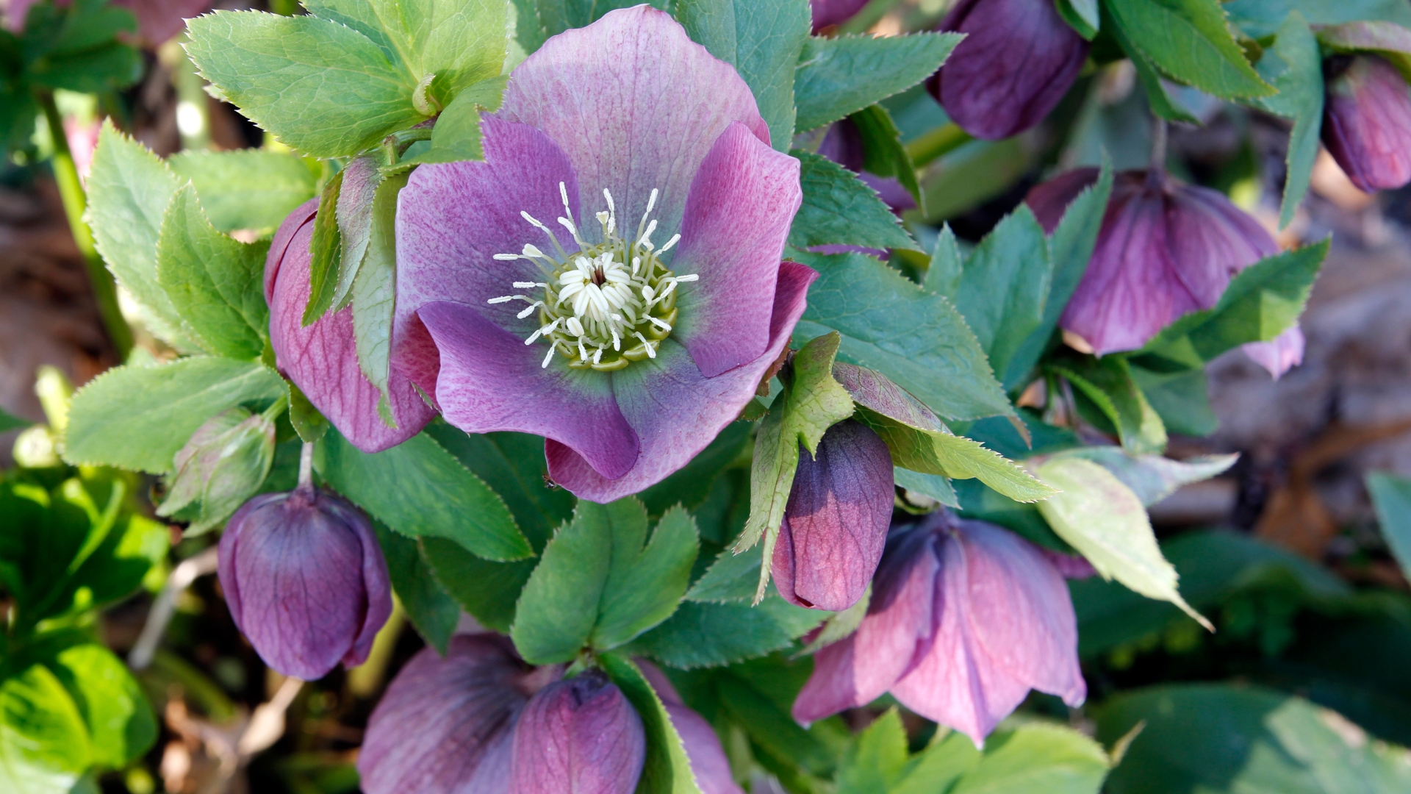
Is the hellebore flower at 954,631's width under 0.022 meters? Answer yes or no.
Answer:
no
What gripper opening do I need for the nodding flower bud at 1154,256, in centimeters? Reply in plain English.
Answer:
A grasp on the nodding flower bud at 1154,256 requires a jaw opening of about 4.3 centimeters.
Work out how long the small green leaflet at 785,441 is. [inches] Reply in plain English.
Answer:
The longest side of the small green leaflet at 785,441 is approximately 1.4 inches.
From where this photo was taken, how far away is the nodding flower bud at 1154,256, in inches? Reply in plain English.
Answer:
Relative to the camera, the nodding flower bud at 1154,256 sits at a depth of 10.6 inches.
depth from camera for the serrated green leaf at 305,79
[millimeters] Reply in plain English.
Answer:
Measured from the camera, the serrated green leaf at 305,79 is 193 millimeters away.
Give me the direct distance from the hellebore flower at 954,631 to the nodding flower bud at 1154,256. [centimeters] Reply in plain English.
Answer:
Measured in 3D, the distance from the hellebore flower at 954,631 to the nodding flower bud at 1154,256 is 8.6 centimeters.
